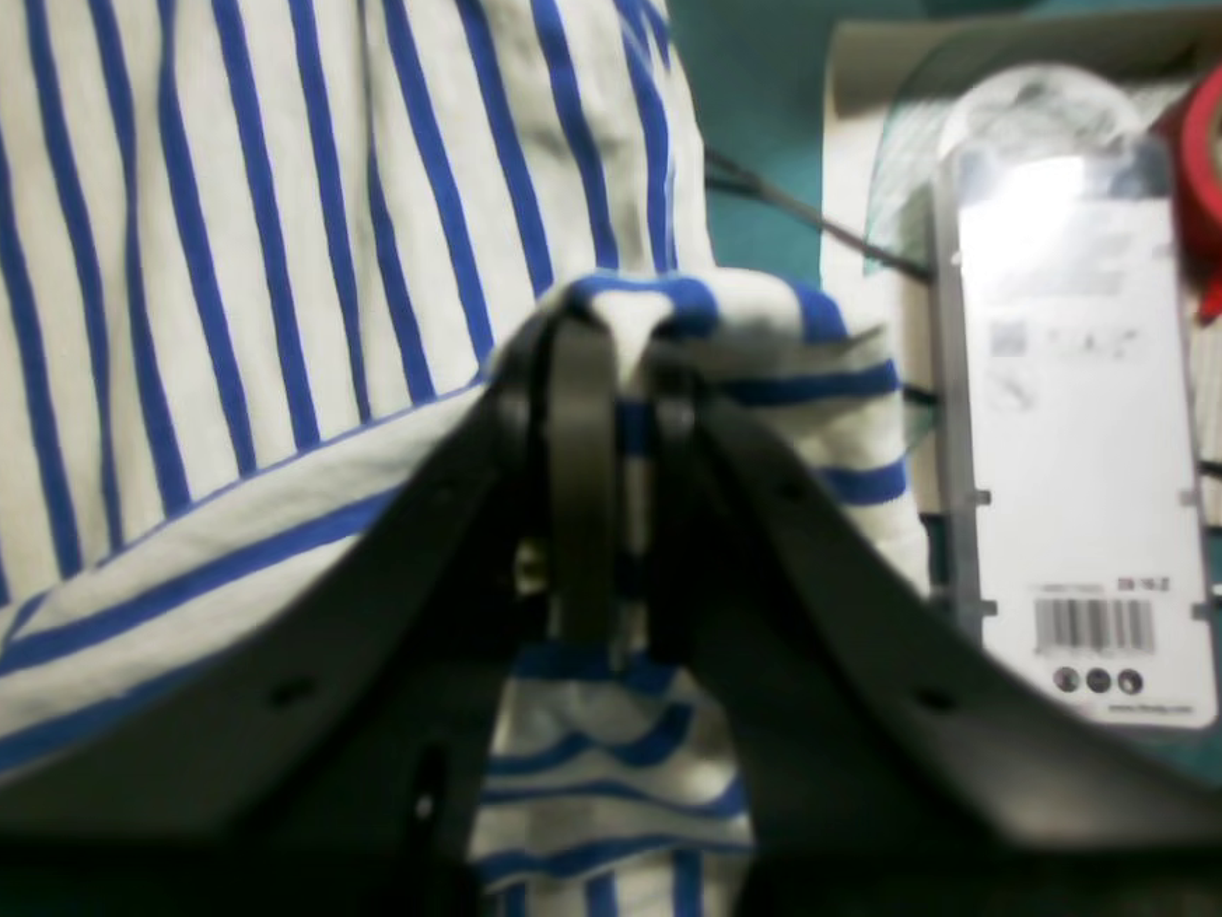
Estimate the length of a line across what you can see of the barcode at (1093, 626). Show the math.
Physical size ~ 2.3 cm
Edges: (1037, 626), (1154, 626)
Apparent size = 1154 - 1037 = 117 px
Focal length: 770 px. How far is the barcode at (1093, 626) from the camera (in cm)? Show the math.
Distance from the camera = focal length * physical size / apparent size = 770 * 2.3 / 117 = 15.1 cm
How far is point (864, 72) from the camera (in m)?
0.188
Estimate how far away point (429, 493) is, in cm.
8.2
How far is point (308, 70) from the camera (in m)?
0.193
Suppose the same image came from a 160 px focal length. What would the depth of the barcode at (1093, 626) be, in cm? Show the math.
Distance from the camera = focal length * physical size / apparent size = 160 * 2.3 / 117 = 3.1 cm
